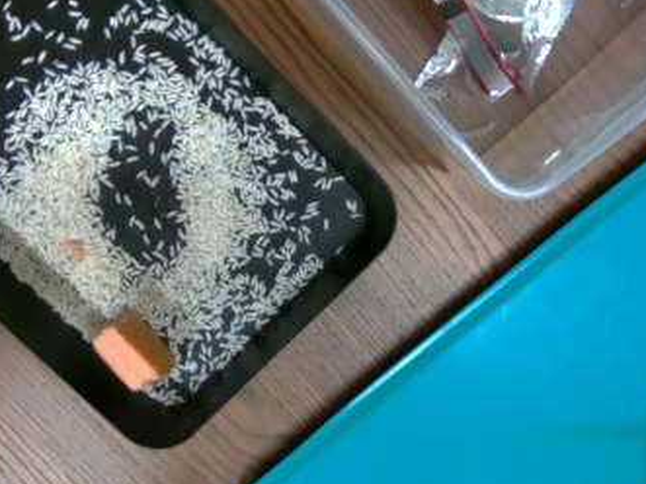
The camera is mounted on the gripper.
Operator: For someone being photographed and looking back at this camera, is the orange cube located at (x=129, y=346) on their left or right?
Robot: Right
Operator: If the image centre were the origin and the x-axis pointed right, would the orange cube located at (x=129, y=346)'s x value be negative or positive?
Robot: Negative
